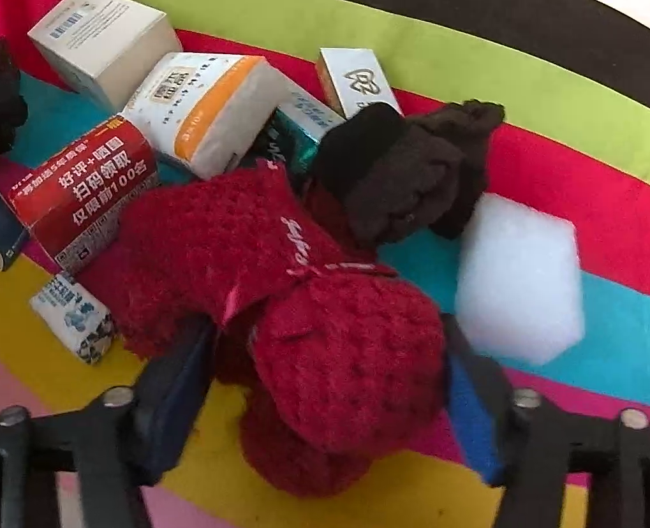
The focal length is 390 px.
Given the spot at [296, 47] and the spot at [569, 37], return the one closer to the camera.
the spot at [569, 37]
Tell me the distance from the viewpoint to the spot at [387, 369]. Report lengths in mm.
approx. 89 mm
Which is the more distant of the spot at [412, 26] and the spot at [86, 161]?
the spot at [412, 26]
